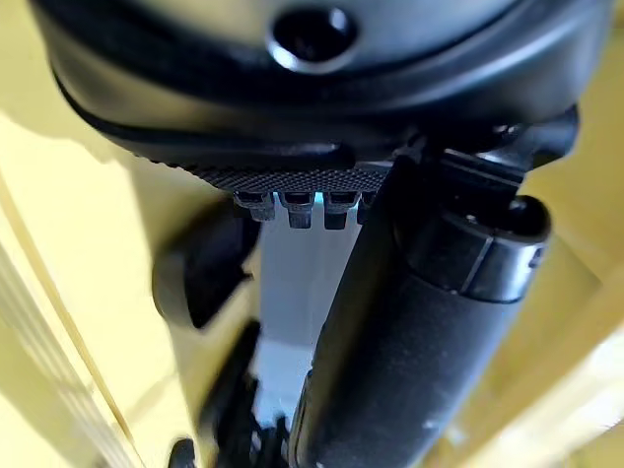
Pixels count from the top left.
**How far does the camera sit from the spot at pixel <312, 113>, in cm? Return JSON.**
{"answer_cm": 5.1}

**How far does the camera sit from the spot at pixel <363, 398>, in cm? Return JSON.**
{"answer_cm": 7.4}

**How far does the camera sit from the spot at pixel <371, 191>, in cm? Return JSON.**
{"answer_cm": 10.6}

